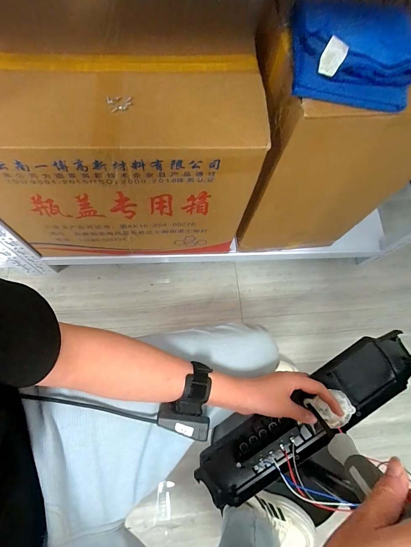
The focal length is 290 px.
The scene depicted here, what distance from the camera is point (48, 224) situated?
0.697m

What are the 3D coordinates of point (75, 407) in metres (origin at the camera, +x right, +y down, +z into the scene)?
(-0.169, 0.176, 0.363)

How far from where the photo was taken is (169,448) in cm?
41.5

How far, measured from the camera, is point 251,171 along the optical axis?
1.865ft

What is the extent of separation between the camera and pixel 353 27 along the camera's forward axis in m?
0.465

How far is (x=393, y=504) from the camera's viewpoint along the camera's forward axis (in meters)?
0.215

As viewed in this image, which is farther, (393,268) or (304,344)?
(393,268)

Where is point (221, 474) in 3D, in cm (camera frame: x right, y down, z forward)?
(2.4, 30.7, 43.1)

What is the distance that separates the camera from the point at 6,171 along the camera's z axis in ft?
1.694

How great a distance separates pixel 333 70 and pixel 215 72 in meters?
0.228

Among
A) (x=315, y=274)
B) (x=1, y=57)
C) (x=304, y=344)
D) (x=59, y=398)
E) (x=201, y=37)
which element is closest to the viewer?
(x=59, y=398)

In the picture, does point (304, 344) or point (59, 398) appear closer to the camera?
point (59, 398)

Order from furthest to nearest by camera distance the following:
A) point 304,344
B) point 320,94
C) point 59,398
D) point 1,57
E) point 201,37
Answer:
point 304,344, point 201,37, point 1,57, point 320,94, point 59,398

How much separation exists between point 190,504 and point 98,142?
96.9 centimetres

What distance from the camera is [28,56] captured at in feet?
1.764

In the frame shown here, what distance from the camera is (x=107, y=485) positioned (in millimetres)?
356

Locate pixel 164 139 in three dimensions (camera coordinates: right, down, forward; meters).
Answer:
(-0.069, -0.222, 0.494)

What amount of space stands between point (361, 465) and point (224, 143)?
0.476m

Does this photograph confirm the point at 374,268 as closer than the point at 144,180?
No

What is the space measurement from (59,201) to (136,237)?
22.1 centimetres

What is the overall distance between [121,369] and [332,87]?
489 millimetres

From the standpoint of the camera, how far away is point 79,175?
1.762 feet

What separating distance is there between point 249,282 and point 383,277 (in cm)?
52.2
